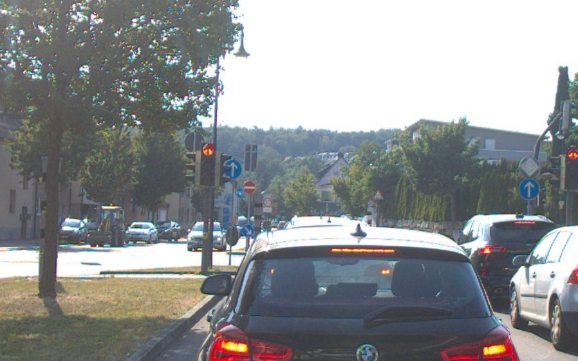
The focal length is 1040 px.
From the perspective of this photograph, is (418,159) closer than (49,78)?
No

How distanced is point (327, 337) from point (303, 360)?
18 cm

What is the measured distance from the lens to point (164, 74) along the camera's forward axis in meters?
16.2

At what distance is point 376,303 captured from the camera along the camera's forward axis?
533 cm

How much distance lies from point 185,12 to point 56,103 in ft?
8.34

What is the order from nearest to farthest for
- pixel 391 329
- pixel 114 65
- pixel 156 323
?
pixel 391 329 < pixel 156 323 < pixel 114 65

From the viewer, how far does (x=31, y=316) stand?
1434cm

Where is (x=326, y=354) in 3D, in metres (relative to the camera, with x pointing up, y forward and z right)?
(-0.77, 4.82, 0.17)

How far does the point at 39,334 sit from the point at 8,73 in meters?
5.83

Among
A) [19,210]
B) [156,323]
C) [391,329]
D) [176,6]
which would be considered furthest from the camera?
[19,210]

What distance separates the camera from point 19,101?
15.5 metres

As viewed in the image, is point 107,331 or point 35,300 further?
point 35,300

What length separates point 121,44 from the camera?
15.5 metres

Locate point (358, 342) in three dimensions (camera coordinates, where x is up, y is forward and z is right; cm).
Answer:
(-72, 481, 32)

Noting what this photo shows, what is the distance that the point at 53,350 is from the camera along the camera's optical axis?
424 inches

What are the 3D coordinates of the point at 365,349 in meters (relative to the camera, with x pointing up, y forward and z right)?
(-0.75, 4.80, 0.36)

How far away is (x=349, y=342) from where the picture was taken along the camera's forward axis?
15.9ft

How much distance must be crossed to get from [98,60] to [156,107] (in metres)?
1.92

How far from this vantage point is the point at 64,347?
11.0m

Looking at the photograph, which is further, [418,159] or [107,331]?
[418,159]

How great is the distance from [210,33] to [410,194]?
59547 mm

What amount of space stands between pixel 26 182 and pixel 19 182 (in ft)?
6.62

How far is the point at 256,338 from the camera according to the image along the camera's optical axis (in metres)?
4.92
